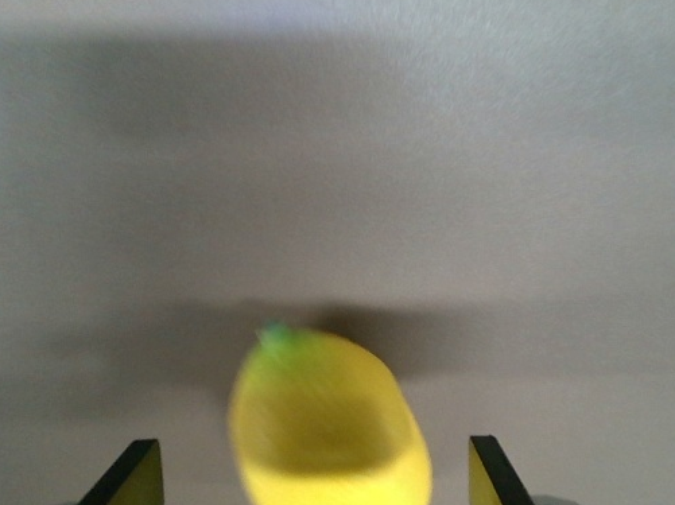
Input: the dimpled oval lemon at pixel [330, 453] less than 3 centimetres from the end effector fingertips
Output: Yes.
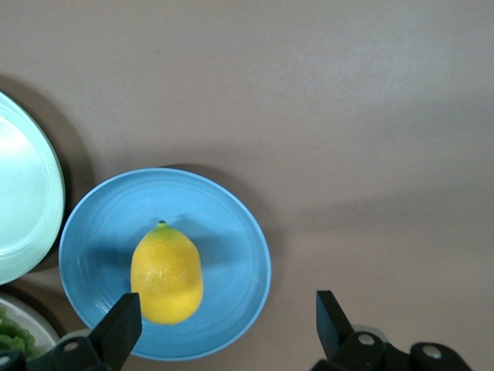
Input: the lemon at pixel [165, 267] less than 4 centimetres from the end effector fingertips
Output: No.
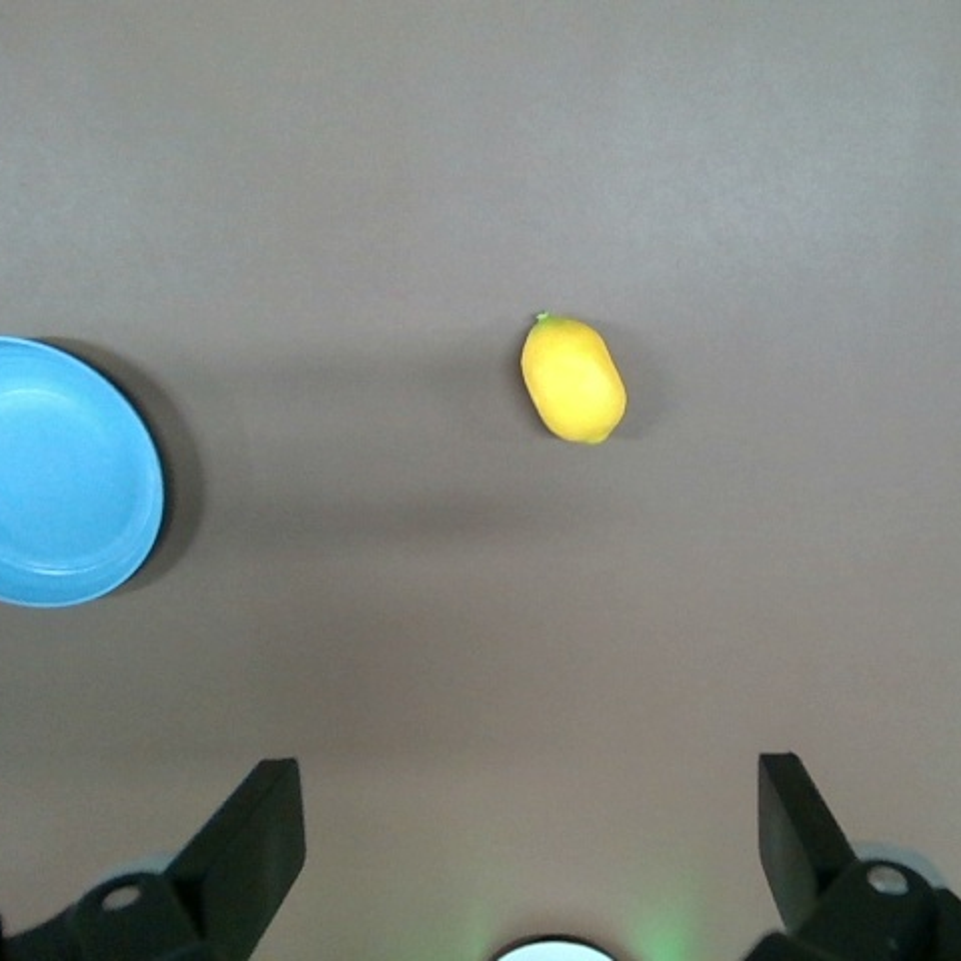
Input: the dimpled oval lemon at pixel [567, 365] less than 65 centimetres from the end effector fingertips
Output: Yes.
